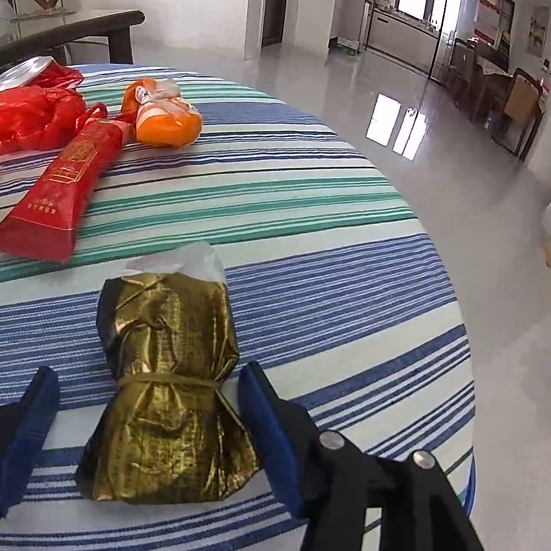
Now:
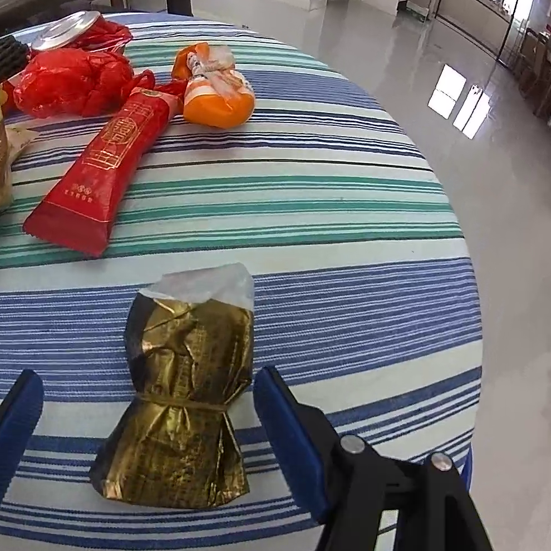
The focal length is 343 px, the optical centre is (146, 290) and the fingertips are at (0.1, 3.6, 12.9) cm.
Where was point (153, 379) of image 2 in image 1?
[132, 358]
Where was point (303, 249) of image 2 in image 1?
[265, 242]
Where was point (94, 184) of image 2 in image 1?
[57, 197]
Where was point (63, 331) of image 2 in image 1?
[33, 340]
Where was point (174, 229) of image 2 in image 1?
[137, 236]
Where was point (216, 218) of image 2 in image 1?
[177, 224]
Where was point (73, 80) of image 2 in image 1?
[31, 114]
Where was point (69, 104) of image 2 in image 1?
[26, 139]
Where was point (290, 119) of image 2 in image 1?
[237, 139]
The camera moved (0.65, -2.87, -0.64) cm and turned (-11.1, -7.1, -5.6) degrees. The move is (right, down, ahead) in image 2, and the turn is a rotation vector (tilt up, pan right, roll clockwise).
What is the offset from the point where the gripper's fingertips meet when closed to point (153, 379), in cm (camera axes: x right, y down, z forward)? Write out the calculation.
Same point in image 1: (132, 358)
Lens distortion: small
Corrected for the turn = (132, 358) rotated by (11.1, 7.1, 5.6) degrees = (171, 291)
Shift in y = 291 - 379 = -88 px
Pixels from centre = 291 - 290 = 1 px
Depth = (focal length * move down - pixels from centre * move ahead) / shift = (343 * (-2.87) - 1 * (-0.64)) / (-88) = (-984.41 - (-0.64)) / (-88) = -983.77 / (-88) = 11.2 cm
Right of the camera = (x - centre x) * depth / focal length = (153 - 146) * 11.2 / 343 = 0.2 cm
Down from the camera = (y - centre y) * depth / focal length = (379 - 290) * 11.2 / 343 = 2.9 cm
Offset = (right, down, depth) - fingertips = (0.2, 2.9, 11.2) - (0.1, 3.6, 12.9) = (0.1, -0.7, -1.7) cm
If I closed now, would that point be between the fingertips? maybe
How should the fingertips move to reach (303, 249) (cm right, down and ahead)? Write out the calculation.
Same point in image 1: (265, 242)
Lens distortion: noticeable, but triangulation still works here
Corrected for the turn = (265, 242) rotated by (11.1, 7.1, 5.6) degrees = (330, 182)
Shift in y = 182 - 249 = -67 px
Pixels from centre = 182 - 290 = -108 px
Depth = (focal length * move down - pixels from centre * move ahead) / shift = (343 * (-2.87) - (-108) * (-0.64)) / (-67) = (-984.41 - 69.12) / (-67) = -1053.53 / (-67) = 15.7 cm
Right of the camera: about 7.8 cm
Down from the camera: about -2.0 cm
Offset = (right, down, depth) - fingertips = (7.8, -2.0, 15.7) - (0.1, 3.6, 12.9) = (7.7, -5.6, 2.8) cm
If I closed now, would that point be between the fingertips? no
